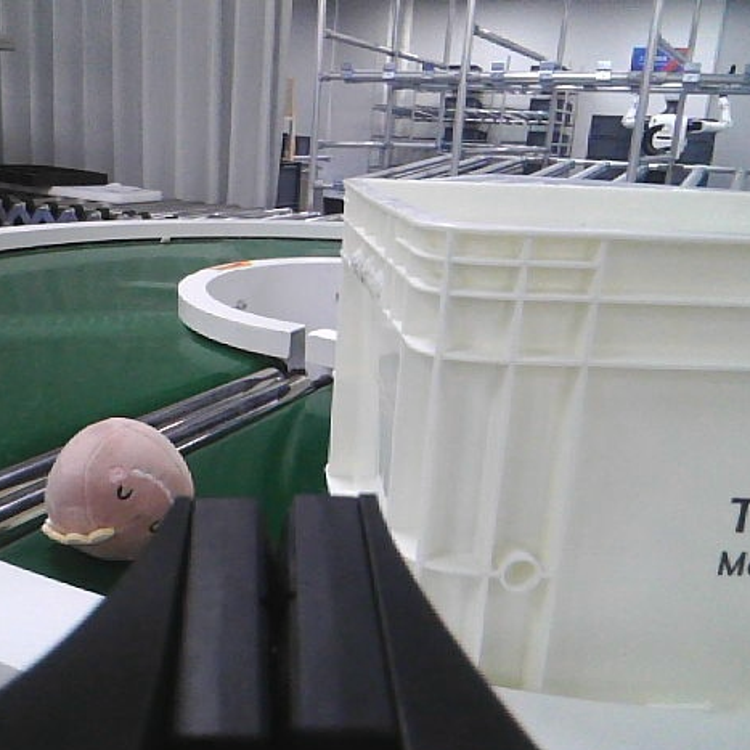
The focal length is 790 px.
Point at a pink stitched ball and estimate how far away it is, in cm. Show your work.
Pixel: (119, 474)
Endpoints: (62, 542), (162, 433)
Apparent span = √((162 - 62)² + (542 - 433)²) = 148 px
Actual span ≈ 8.4 cm
Distance = focal length · actual span / apparent span = 790 · 8.4 / 148 = 44.8 cm
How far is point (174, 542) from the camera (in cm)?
10.3
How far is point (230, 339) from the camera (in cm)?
92.5
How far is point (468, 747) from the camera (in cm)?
6.8
